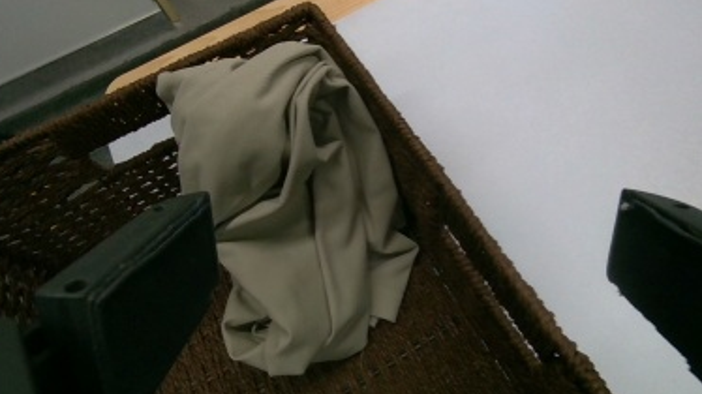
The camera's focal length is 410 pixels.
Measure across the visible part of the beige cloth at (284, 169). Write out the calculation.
Real span ~ 17.6 cm
Opposite edges: (253, 58), (338, 358)
Apparent span = sqrt((338 - 253)**2 + (358 - 58)**2) = 312 px
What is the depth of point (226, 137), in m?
0.19
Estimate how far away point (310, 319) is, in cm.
21.7
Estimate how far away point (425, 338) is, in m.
0.26
